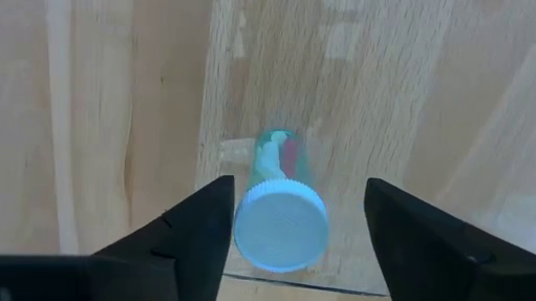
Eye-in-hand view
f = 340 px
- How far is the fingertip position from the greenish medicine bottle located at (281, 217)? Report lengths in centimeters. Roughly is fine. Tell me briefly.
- The distance separating the greenish medicine bottle located at (281, 217) from the fingertips is 2 centimeters.
